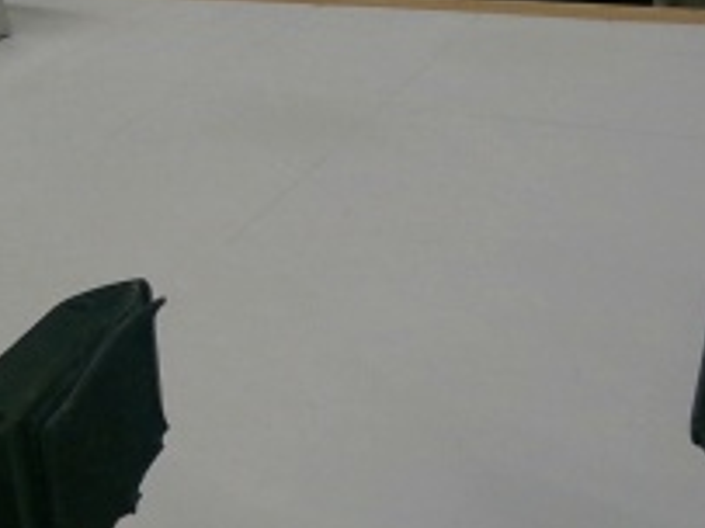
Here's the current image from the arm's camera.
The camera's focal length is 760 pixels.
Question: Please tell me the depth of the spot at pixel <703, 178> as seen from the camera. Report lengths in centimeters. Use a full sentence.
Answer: The estimated depth of the spot at pixel <703, 178> from the camera is 33.7 cm.

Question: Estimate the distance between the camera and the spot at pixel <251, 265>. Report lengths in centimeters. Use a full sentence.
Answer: In this image, the depth of the spot at pixel <251, 265> is roughly 30.3 cm.

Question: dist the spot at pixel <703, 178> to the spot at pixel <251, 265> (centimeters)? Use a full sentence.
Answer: The actual distance between the spot at pixel <703, 178> and the spot at pixel <251, 265> is close to 20.4 cm.

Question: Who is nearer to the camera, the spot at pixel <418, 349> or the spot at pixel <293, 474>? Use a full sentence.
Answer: For the spot at pixel <418, 349> versus the spot at pixel <293, 474>, closer to the camera is the spot at pixel <293, 474>.

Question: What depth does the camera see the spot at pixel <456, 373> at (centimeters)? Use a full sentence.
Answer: The photo places the spot at pixel <456, 373> at a depth of 24.3 cm.

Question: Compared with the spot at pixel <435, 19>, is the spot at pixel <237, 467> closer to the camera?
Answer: yep

